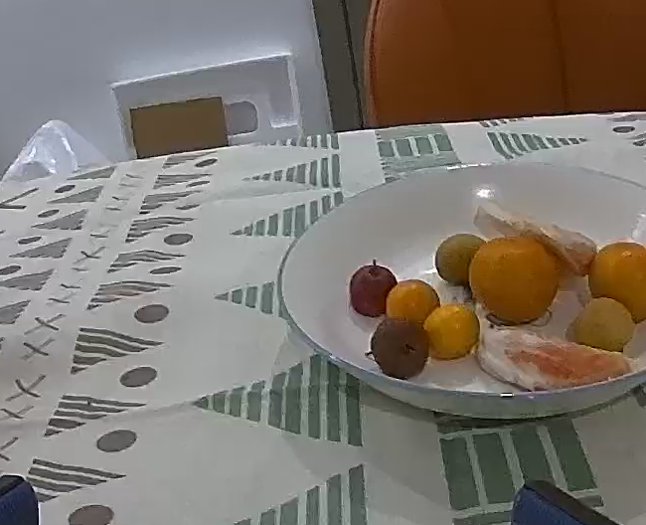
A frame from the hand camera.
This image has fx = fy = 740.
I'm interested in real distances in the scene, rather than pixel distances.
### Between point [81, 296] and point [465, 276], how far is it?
That's roughly 8.6 in.

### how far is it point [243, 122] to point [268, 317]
Roughly 59.7 in.

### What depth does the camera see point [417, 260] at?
It's roughly 15.5 in from the lens.

